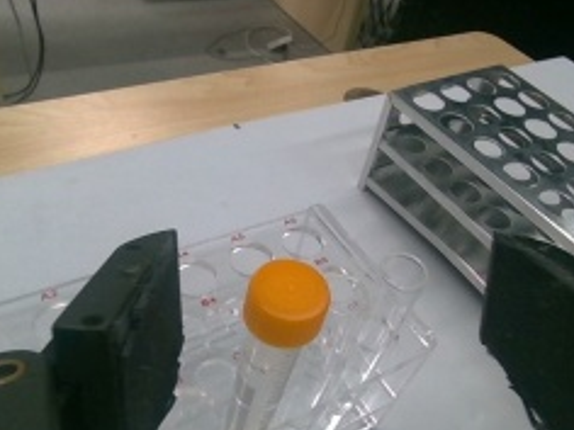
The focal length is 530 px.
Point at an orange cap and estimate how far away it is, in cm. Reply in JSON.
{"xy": [288, 290], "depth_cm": 13.0}
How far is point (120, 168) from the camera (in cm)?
33.2
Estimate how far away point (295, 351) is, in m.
0.137
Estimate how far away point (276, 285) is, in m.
0.130
